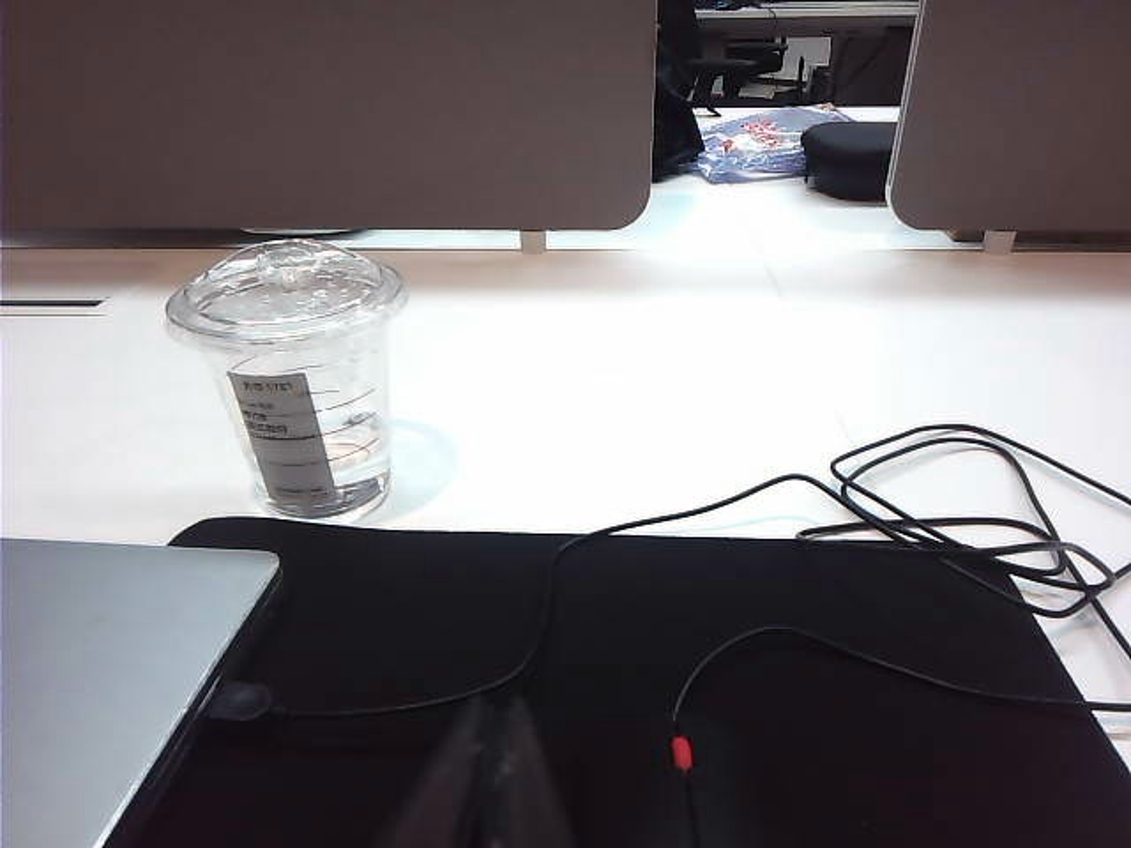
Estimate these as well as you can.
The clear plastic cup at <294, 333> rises 11.4 cm from the table.
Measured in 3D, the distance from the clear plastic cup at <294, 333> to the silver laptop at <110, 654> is 12.9 cm.
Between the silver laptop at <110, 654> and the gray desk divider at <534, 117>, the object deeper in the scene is the gray desk divider.
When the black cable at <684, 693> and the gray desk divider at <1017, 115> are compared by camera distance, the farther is the gray desk divider.
